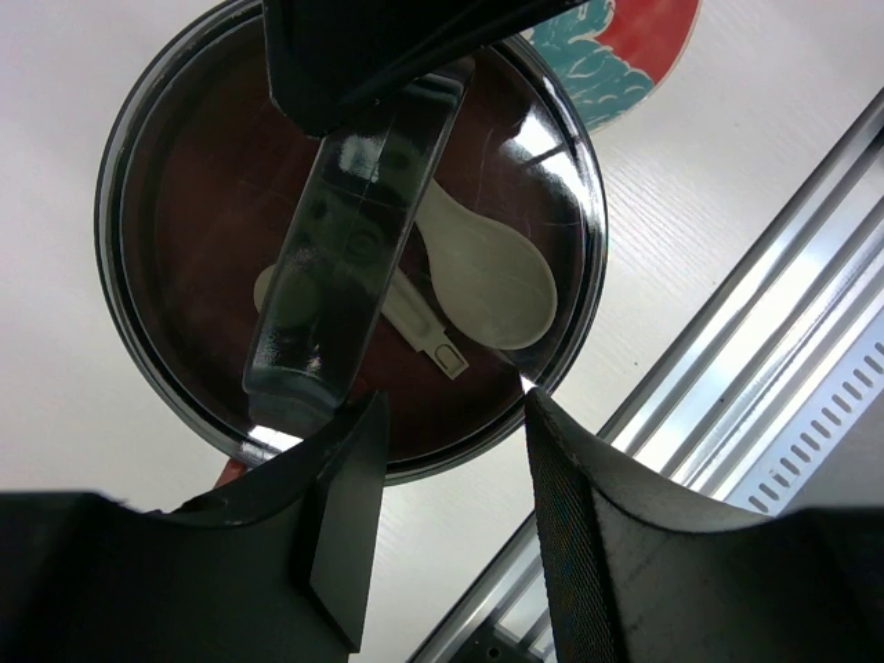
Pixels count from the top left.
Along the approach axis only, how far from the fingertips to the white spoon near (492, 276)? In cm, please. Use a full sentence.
The fingertips would draw level with the white spoon near (492, 276) after a forward move of 3.3 cm.
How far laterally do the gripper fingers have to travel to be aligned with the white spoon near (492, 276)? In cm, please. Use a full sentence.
The left-right offset of the white spoon near (492, 276) with respect to the end effector is 1.1 cm right.
